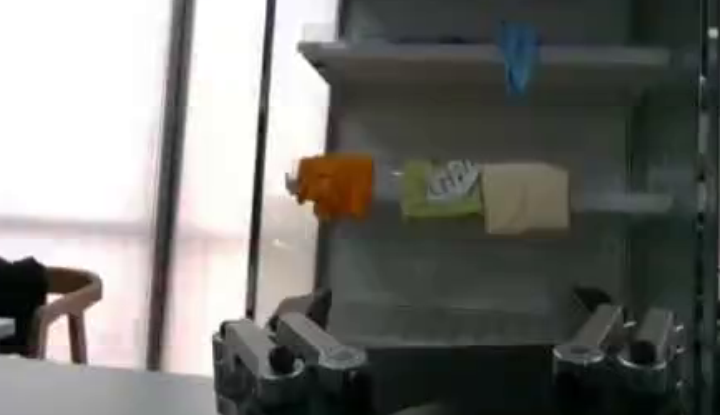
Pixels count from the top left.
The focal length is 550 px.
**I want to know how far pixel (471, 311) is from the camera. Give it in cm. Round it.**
159

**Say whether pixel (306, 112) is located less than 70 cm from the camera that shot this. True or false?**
false

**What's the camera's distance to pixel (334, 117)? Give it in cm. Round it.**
174

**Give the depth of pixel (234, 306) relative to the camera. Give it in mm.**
2046

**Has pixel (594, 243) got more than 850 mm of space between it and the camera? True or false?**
true

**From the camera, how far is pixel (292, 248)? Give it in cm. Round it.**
149

